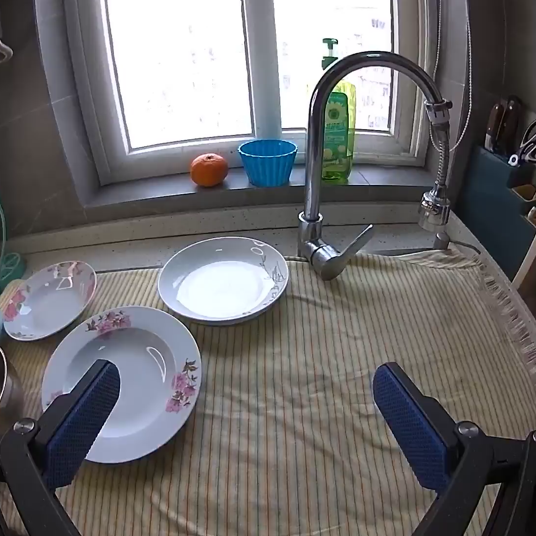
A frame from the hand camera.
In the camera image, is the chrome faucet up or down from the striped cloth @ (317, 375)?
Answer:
up
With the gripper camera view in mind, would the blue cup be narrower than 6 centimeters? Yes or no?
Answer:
No.
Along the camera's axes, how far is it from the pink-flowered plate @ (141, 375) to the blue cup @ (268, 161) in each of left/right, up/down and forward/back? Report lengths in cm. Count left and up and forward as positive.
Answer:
-16, 32, 18
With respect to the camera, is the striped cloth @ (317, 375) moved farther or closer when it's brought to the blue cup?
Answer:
farther
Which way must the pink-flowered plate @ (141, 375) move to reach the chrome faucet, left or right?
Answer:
right
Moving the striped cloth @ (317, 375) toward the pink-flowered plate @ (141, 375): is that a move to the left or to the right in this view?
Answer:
left
